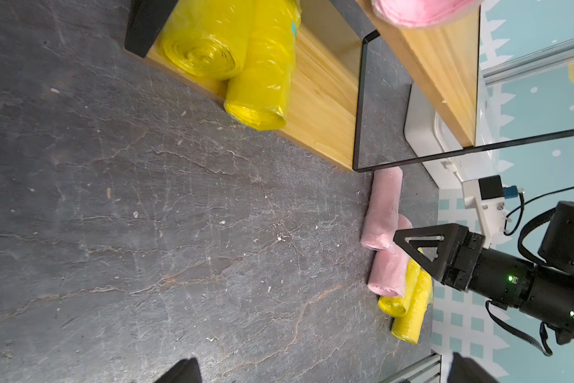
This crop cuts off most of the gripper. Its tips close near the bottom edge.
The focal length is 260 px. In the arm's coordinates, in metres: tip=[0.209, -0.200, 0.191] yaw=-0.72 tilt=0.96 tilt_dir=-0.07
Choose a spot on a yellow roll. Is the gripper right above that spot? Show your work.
Yellow roll: pixel (206, 30)
Going straight down, the gripper lands at: (157, 303)
Gap right in the image ≈ 0.006 m
Gap up in the image ≈ 0.184 m
Image right, in the arm's axes = (cos(yaw), sin(yaw)) = (cos(-0.72), sin(-0.72)) = (0.752, -0.659)
Image up, in the arm's axes = (-sin(yaw), cos(yaw)) = (0.659, 0.752)
Move = gap right × image right + gap up × image up = 0.006 × (0.752, -0.659) + 0.184 × (0.659, 0.752) = (0.126, 0.134) m
Target = tip + move = (0.209, -0.200) + (0.126, 0.134) = (0.335, -0.066) m
Length of the move = √(0.126² + 0.134²) = 0.184 m
Lined up (within 0.02 m)? 0.184 ≥ 0.02, so no
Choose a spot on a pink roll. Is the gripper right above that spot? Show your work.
Pink roll: pixel (381, 219)
Going straight down, the gripper lands at: (157, 303)
Gap right in the image ≈ 0.295 m
Gap up in the image ≈ 0.078 m
Image right, in the arm's axes = (cos(yaw), sin(yaw)) = (cos(-0.72), sin(-0.72)) = (0.752, -0.659)
Image up, in the arm's axes = (-sin(yaw), cos(yaw)) = (0.659, 0.752)
Move = gap right × image right + gap up × image up = 0.295 × (0.752, -0.659) + 0.078 × (0.659, 0.752) = (0.273, -0.136) m
Target = tip + move = (0.209, -0.200) + (0.273, -0.136) = (0.482, -0.336) m
Length of the move = √(0.273² + (-0.136)²) = 0.305 m
Lined up (within 0.02 m)? 0.305 ≥ 0.02, so no
